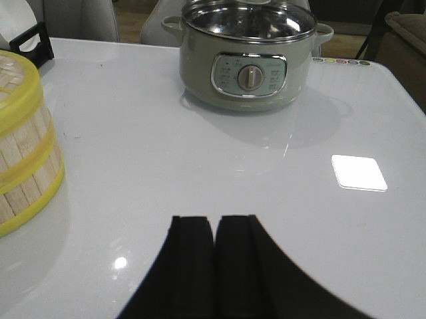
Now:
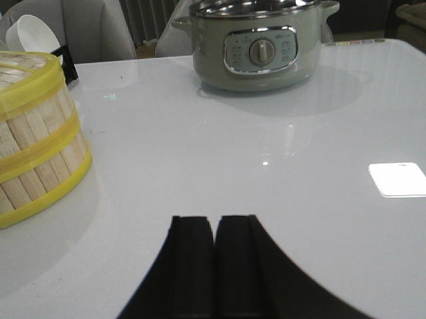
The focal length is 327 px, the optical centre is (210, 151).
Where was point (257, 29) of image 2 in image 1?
[249, 54]
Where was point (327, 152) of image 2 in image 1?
[299, 197]
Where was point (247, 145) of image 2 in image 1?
[224, 178]
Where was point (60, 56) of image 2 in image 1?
[36, 35]
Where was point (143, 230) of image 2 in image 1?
[113, 271]
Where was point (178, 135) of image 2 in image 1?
[157, 153]
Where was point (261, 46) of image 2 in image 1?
[251, 72]
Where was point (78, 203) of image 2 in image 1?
[47, 227]
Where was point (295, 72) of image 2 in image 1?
[279, 99]
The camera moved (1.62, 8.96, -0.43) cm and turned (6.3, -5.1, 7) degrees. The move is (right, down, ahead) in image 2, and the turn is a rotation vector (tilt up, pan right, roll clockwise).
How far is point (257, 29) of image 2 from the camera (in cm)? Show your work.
Match in image 1: (249, 54)
Lens distortion: small
Without the rotation = (249, 54) rotated by (-6.3, 5.1, -7) degrees = (268, 85)
Disparity in y = 85 − 29 = 56 px
Pixels from centre = 85 − 151 = -66 px
Depth = (focal length × move down − pixels from centre × move ahead) ÷ disparity = (327 × 8.96 − (-66) × (-0.43)) ÷ 56 = (2929.92 − 28.38) ÷ 56 = 2901.54 ÷ 56 = 51.8 cm
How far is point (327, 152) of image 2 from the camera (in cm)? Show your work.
Match in image 1: (299, 197)
Lens distortion: small
Without the rotation = (299, 197) rotated by (-6.3, 5.1, -7) degrees = (341, 223)
Disparity in y = 223 − 152 = 71 px
Pixels from centre = 223 − 151 = 72 px
Depth = (focal length × move down − pixels from centre × move ahead) ÷ disparity = (327 × 8.96 − 72 × (-0.43)) ÷ 71 = (2929.92 − (-30.96)) ÷ 71 = 2960.88 ÷ 71 = 41.7 cm
